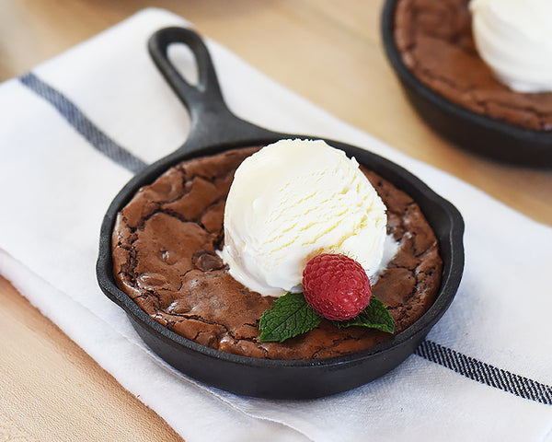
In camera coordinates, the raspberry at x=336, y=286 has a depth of 33.9 cm.
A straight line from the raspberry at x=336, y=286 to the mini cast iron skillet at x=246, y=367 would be 4.0 cm long.
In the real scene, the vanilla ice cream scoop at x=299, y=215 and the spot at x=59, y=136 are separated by 15.1 cm, point to point.
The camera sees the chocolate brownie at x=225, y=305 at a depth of 36.1 cm.
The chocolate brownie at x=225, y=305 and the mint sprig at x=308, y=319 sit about 3.2 cm from each other.
